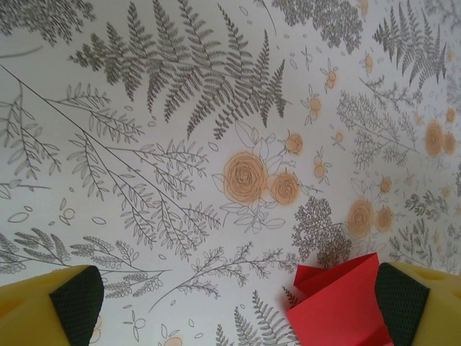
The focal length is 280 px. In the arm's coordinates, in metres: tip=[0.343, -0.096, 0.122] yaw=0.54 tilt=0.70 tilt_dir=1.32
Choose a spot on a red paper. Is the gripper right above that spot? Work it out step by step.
Red paper: pixel (340, 313)
Going straight down, the gripper lands at: (154, 229)
Gap right in the image ≈ 0.157 m
Gap up in the image ≈ -0.088 m
Image right, in the arm's axes = (cos(yaw), sin(yaw)) = (cos(0.54), sin(0.54)) = (0.858, 0.514)
Image up, in the arm's axes = (-sin(yaw), cos(yaw)) = (-0.514, 0.858)
Move = gap right * image right + gap up * image up = 0.157 * (0.858, 0.514) + (-0.088) * (-0.514, 0.858) = (0.180, 0.005) m
Target = tip + move = (0.343, -0.096) + (0.180, 0.005) = (0.523, -0.091) m
Length of the move = sqrt(0.180^2 + 0.005^2) = 0.180 m
Lined up (within 0.02 m)? 0.180 >= 0.02, so no
